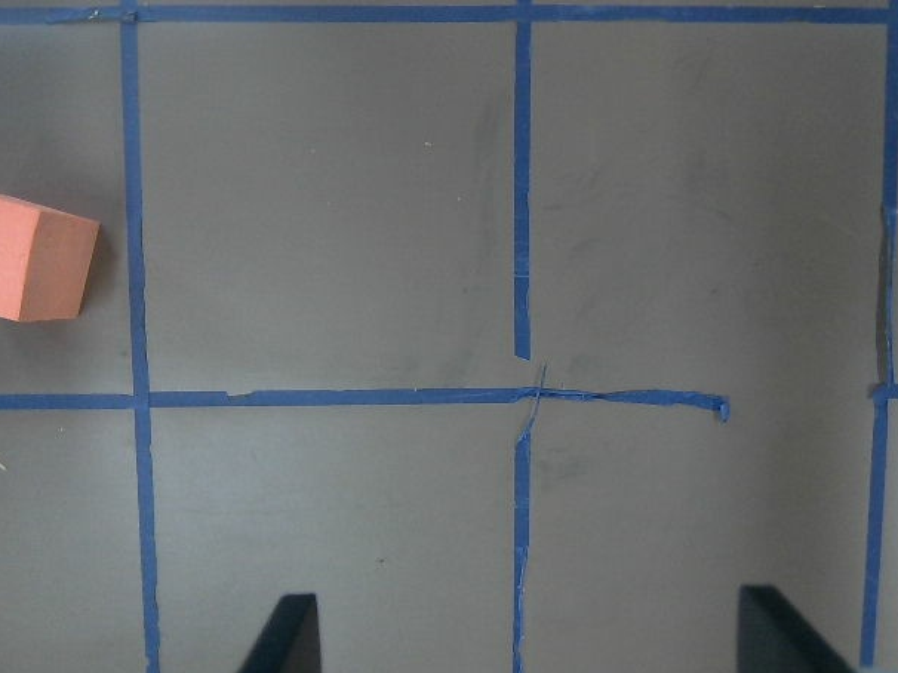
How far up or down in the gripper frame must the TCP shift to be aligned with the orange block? Just 9.8 centimeters up.
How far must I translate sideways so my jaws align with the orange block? For the orange block: 25.4 centimeters left.
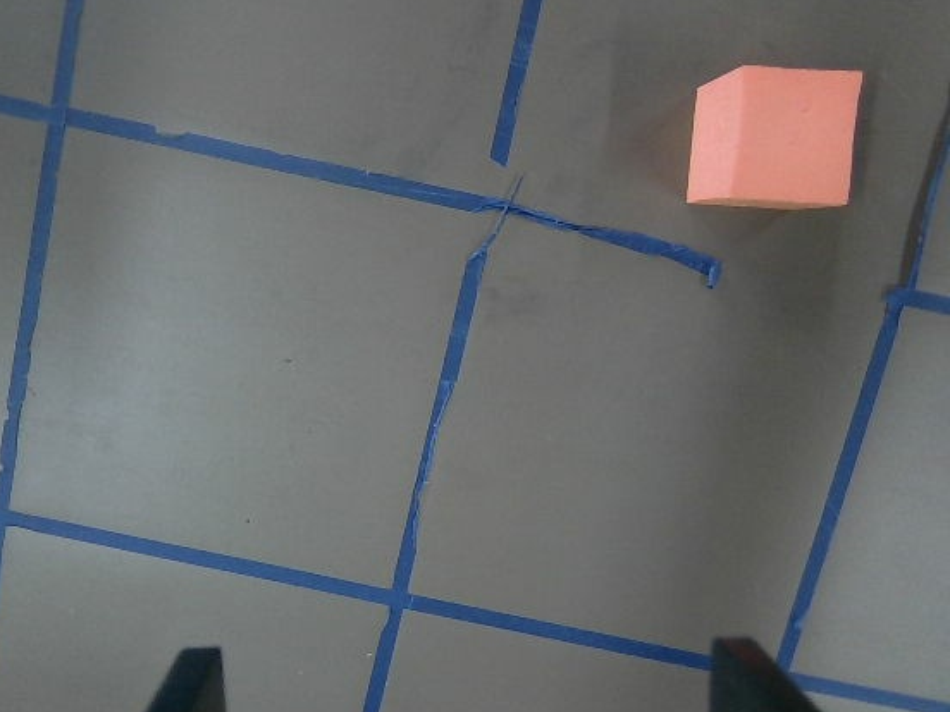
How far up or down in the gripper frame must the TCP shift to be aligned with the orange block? Just 15.2 centimeters up.
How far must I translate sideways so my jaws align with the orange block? For the orange block: 16.1 centimeters right.
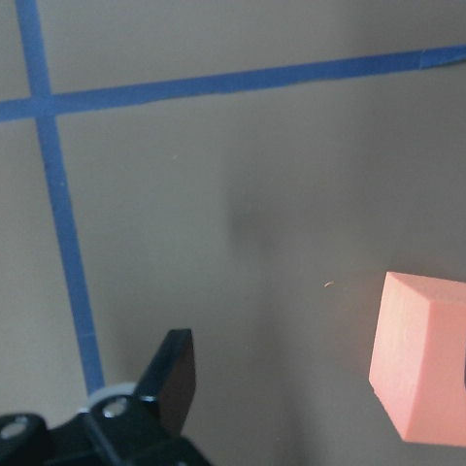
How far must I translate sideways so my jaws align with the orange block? For the orange block: 4.7 centimeters right.
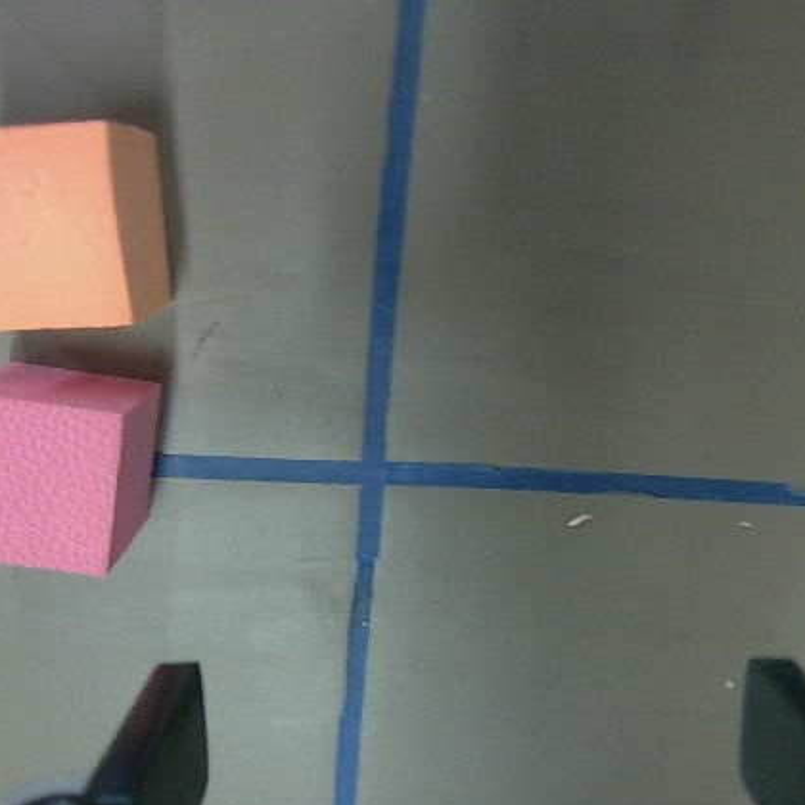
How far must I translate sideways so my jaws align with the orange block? For the orange block: 12.4 centimeters left.
